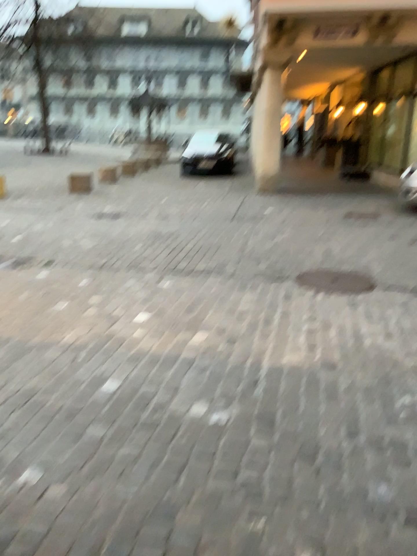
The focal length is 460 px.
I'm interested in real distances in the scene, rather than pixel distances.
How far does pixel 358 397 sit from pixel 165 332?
1347 millimetres

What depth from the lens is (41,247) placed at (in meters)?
4.76

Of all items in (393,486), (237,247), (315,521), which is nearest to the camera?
(315,521)

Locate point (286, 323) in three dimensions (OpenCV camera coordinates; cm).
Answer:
(57, 38, 334)

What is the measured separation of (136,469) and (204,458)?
0.28 metres

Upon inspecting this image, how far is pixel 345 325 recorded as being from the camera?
10.9 ft

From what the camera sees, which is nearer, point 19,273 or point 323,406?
point 323,406

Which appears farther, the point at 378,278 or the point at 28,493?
the point at 378,278

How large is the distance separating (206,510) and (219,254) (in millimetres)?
3224

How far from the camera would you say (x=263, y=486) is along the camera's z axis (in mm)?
1777

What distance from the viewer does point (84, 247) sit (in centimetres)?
478

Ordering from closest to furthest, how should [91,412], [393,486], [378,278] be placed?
[393,486], [91,412], [378,278]

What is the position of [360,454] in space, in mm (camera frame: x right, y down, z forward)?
(662, 788, 1993)

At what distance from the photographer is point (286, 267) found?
445cm

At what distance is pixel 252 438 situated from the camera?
2.06m

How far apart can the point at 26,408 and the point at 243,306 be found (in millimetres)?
1841

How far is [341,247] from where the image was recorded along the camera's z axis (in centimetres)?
491

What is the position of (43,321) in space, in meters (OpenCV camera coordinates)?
(-1.18, 0.36, 3.31)

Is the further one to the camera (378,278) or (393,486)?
(378,278)

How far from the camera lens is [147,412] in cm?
224

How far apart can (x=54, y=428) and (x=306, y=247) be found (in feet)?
11.2

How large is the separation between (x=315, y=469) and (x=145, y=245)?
10.9 feet

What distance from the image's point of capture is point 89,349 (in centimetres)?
292
